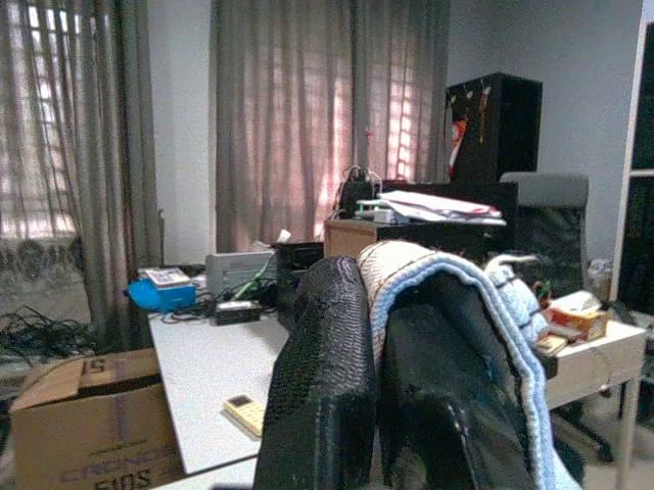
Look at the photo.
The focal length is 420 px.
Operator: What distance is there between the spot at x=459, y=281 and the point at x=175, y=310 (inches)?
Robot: Somewhere around 58.7 inches.
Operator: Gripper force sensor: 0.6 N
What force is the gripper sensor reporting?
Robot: 0.6 N
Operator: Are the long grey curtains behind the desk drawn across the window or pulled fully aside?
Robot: Drawn across
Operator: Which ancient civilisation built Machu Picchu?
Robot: Machu Picchu was built by the Inca in the 15th century.
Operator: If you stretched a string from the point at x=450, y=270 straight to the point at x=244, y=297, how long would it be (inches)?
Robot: 57.2 inches
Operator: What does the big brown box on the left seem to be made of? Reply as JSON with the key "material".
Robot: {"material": "cardboard"}
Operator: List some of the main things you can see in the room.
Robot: Curtains, desks, box, office chair, papers, cables, black cabinet
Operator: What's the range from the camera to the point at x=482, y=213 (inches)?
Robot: Looks like 37.0 inches.
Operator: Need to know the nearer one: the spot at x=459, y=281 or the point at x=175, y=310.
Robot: It looks like the spot at x=459, y=281 is nearer.
